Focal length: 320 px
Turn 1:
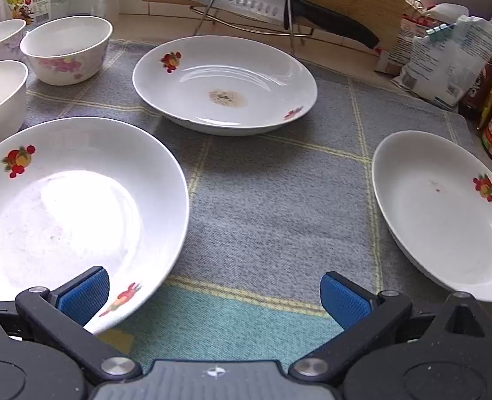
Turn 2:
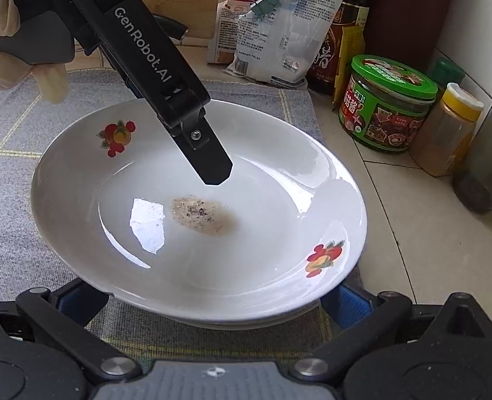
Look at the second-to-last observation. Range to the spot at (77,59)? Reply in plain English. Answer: It's roughly 10.8 inches from the lens.
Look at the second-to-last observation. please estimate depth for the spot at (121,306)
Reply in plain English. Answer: 5.9 inches or so.
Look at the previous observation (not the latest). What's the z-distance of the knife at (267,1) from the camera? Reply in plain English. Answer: 14.1 inches.
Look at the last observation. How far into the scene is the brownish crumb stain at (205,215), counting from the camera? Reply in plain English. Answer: About 6.7 inches.
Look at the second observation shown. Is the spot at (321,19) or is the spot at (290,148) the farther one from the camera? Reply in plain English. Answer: That's the spot at (321,19).
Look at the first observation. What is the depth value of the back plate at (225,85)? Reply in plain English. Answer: About 13.1 inches from the camera.
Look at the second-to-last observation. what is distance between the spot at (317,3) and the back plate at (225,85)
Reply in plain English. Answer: It's about 7.1 inches.
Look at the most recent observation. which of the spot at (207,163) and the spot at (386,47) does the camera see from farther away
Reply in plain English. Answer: The spot at (386,47) is the farther one.
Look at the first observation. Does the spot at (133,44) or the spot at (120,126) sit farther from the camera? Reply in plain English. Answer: The spot at (133,44) is farther.
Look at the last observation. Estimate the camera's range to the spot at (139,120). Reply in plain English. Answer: Somewhere near 7.7 inches.
